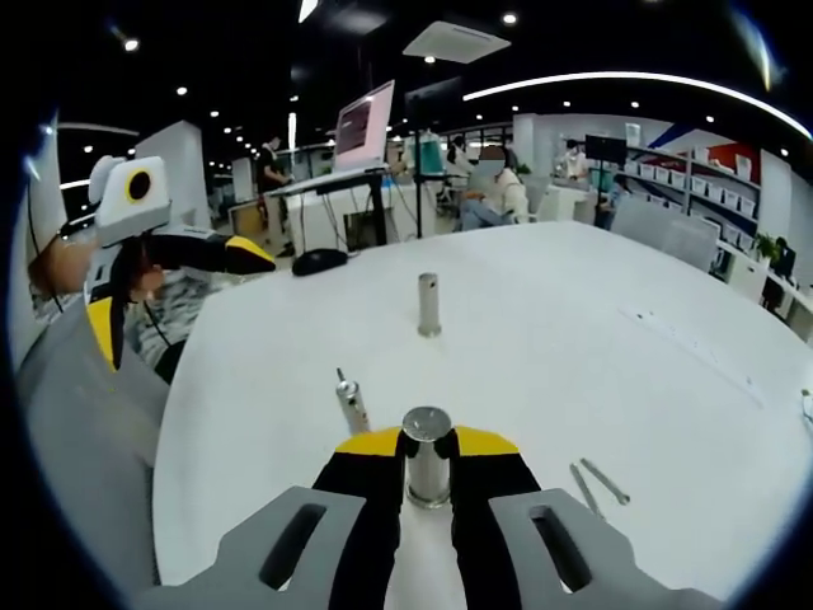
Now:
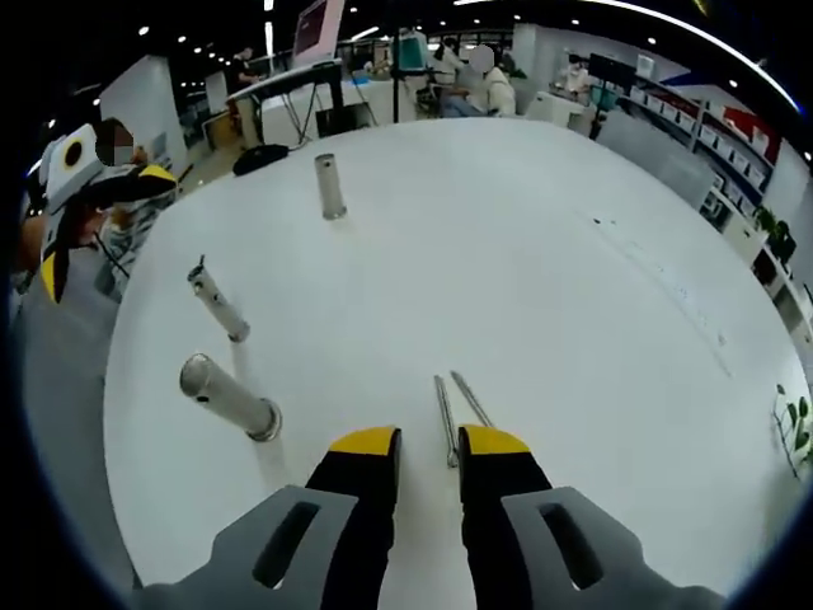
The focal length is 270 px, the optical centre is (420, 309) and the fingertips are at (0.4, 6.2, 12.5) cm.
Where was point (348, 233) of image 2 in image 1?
[445, 347]
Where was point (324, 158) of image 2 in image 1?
[429, 277]
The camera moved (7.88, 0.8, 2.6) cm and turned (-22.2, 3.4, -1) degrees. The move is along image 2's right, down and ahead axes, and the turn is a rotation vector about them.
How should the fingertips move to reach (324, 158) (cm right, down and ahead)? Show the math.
Match in image 1: (429, 277)
Lens distortion: too large to triangulate
Depth ≈ 20.1 cm
Right of the camera ≈ -8.5 cm
Down from the camera ≈ -13.4 cm
Offset = (right, down, depth) - fingertips = (-8.5, -13.4, 20.1) - (0.4, 6.2, 12.5) = (-8.9, -19.6, 7.6) cm
Is that point where the fingertips would close? no
